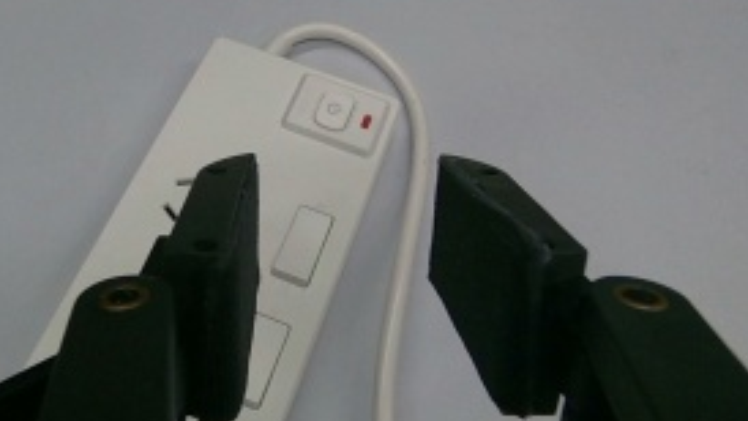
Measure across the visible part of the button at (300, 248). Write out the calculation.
True span: about 2.8 cm
Edges: (287, 281), (315, 212)
Span in the image = sqrt((315 - 287)^2 + (281 - 212)^2) = 74 px
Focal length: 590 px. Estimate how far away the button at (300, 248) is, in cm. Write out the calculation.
Distance from the camera = focal length * true span / span in the image = 590 * 2.8 / 74 = 22.3 cm
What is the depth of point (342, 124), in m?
0.235
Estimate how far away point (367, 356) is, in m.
0.223
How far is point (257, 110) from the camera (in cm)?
23.8
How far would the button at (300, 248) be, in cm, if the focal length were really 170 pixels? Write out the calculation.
Distance from the camera = focal length * true span / span in the image = 170 * 2.8 / 74 = 6.4 cm
